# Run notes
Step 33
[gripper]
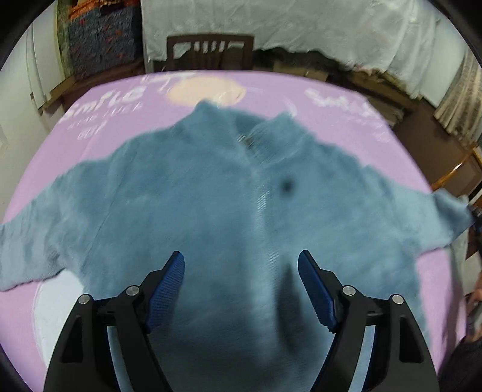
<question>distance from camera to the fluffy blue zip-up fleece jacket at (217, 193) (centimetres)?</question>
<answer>16.4 centimeters.</answer>
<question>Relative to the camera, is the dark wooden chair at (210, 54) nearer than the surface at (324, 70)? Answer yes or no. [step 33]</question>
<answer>Yes.</answer>
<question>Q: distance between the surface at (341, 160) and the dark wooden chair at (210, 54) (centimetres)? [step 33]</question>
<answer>79.3 centimeters.</answer>
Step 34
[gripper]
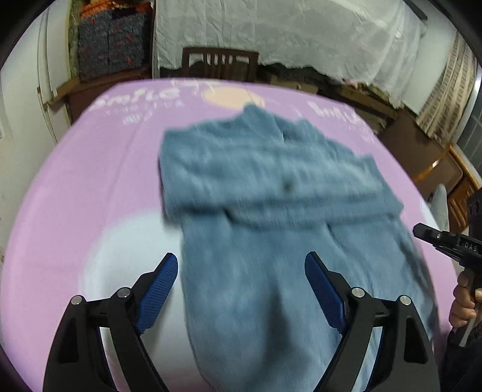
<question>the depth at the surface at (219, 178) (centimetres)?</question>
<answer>17.5 centimeters.</answer>
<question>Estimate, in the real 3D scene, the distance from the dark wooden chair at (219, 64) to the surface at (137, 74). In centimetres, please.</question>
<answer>49.8 centimeters.</answer>
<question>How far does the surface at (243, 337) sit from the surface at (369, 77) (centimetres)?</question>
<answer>154.2 centimeters.</answer>
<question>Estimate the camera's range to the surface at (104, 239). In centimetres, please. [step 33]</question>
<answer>12.5 centimeters.</answer>
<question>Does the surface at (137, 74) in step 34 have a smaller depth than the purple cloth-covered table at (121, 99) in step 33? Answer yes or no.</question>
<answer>No.</answer>
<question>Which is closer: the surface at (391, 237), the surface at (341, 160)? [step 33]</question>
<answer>The surface at (391, 237).</answer>
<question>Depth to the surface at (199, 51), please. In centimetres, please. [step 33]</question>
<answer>59.9 centimeters.</answer>
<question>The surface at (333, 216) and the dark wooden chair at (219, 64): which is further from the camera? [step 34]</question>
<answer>The dark wooden chair at (219, 64).</answer>
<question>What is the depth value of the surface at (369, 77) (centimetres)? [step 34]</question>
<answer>84.5 centimeters.</answer>
